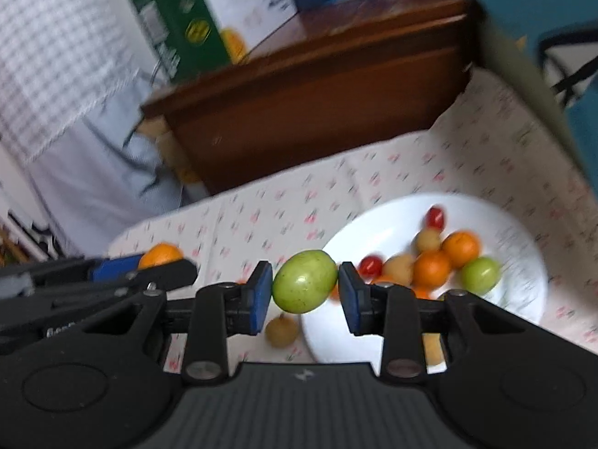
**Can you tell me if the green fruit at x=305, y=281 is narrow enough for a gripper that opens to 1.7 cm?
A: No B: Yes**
A

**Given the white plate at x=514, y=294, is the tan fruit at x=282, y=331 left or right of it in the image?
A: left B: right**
A

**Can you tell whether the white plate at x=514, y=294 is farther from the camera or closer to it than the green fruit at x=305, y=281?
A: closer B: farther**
B

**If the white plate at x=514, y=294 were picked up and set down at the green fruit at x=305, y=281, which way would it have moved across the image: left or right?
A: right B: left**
B

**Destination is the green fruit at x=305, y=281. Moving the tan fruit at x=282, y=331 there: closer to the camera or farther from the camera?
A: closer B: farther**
A

